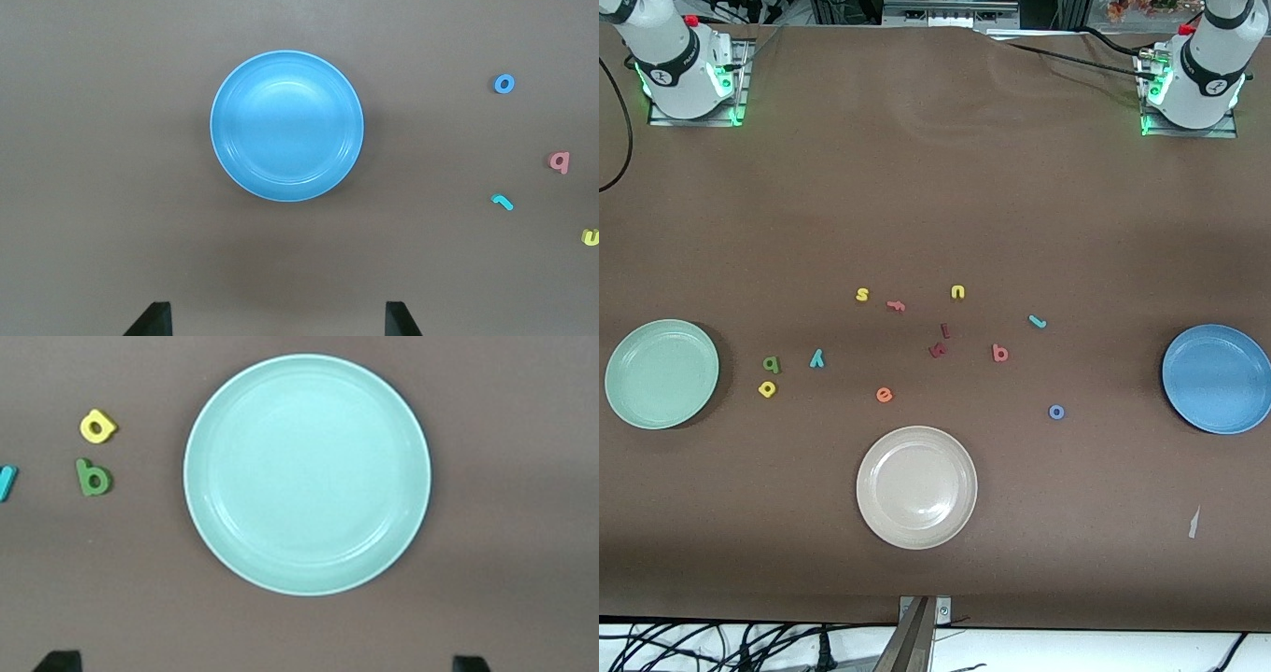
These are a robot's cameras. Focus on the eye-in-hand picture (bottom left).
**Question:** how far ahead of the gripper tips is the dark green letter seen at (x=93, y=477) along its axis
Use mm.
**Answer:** 379 millimeters

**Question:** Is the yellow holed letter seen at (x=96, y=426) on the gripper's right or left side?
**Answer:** left

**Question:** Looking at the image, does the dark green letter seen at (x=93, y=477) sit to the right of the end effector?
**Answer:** no

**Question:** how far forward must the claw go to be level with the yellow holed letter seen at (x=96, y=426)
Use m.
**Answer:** 0.379 meters

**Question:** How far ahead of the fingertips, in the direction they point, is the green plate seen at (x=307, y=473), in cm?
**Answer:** 36.3 centimeters

